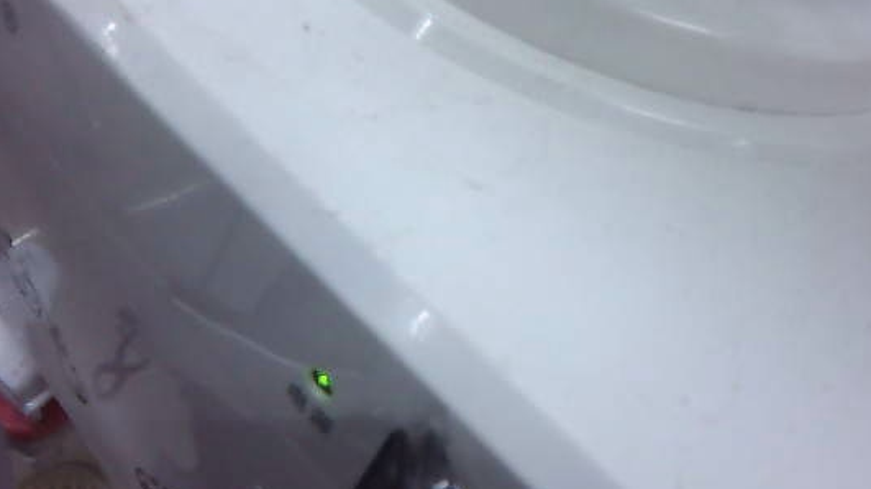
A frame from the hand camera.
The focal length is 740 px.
the green light at 319,378 left/right of gripper: left
the green light at 319,378 approach depth from the fingertips: 0.7 inches
